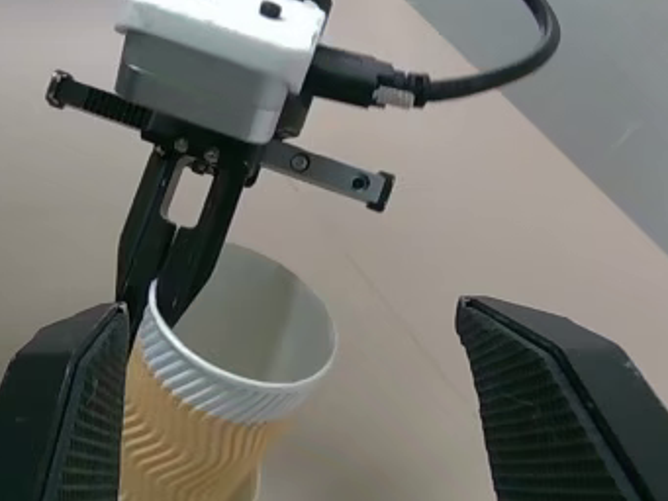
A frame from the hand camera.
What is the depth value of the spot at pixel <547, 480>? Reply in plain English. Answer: Measured from the camera, the spot at pixel <547, 480> is 82 millimeters away.
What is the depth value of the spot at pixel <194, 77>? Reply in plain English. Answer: Measured from the camera, the spot at pixel <194, 77> is 193 millimeters away.
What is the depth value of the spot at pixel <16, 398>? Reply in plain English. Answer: Measured from the camera, the spot at pixel <16, 398> is 72 millimeters away.
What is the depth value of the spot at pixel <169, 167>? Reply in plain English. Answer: Measured from the camera, the spot at pixel <169, 167> is 248 millimeters away.
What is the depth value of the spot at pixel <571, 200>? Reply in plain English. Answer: Measured from the camera, the spot at pixel <571, 200> is 816 millimeters away.
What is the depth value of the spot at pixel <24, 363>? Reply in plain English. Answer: Measured from the camera, the spot at pixel <24, 363> is 76 millimeters away.
